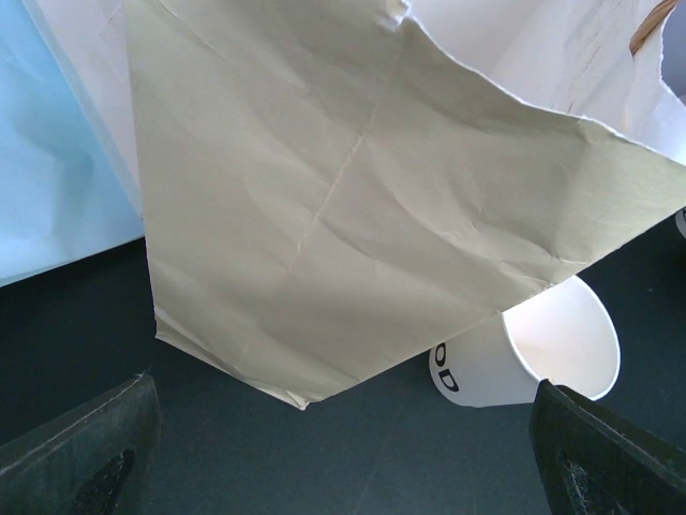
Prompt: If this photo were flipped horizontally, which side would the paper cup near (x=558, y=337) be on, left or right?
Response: left

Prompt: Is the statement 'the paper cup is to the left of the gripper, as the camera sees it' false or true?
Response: false

